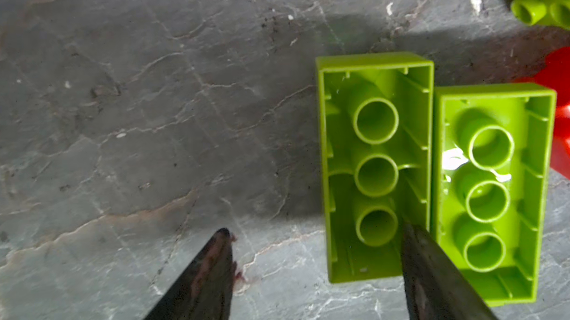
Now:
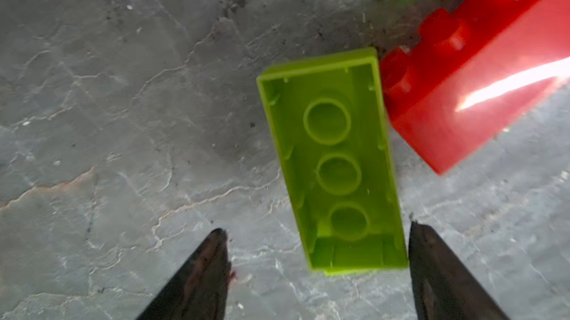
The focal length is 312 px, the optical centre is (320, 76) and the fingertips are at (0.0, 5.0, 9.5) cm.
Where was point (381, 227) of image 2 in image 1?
[516, 258]
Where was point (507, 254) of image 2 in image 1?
out of view
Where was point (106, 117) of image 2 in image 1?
[227, 133]
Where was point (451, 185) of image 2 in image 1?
[558, 215]
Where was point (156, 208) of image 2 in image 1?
[256, 242]
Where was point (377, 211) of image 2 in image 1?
[515, 241]
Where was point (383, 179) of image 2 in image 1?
[530, 207]
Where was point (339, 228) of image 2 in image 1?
[473, 258]
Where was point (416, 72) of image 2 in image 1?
out of view
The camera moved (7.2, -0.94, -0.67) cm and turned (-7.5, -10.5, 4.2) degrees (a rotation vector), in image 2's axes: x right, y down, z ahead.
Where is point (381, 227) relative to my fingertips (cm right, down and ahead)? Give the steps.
Match in image 1: (516, 258)
Lens distortion: small
With the camera's turn undone = (516, 258) rotated by (7.5, 10.5, -4.2) degrees = (603, 211)
Shift in x = 603 - 381 = 222 px
Pixels from centre = 603 - 320 = 283 px
Depth = (focal length · move right - pixels from centre · move ahead) / shift = (312 · 7.2 - 283 · (-0.67)) / 222 = (2246.4 - (-189.61)) / 222 = 2436.01 / 222 = 11.0 cm
Right of the camera ≈ 2.2 cm
Down from the camera ≈ 5.0 cm
From the fingertips = (right, down, depth) - fingertips = (2.2, 5.0, 11.0) - (0.0, 5.0, 9.5) = (2.2, 0.0, 1.5) cm
Between the fingers? maybe
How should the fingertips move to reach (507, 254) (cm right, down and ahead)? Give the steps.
Match in image 1: out of view, so can't triangulate
Depth by eye ≈ 12.8 cm
Right of the camera ≈ 7.7 cm
Down from the camera ≈ 6.9 cm
From the fingertips = (right, down, depth) - fingertips = (7.7, 6.9, 12.8) - (0.0, 5.0, 9.5) = (7.7, 1.9, 3.3) cm
Between the fingers? no
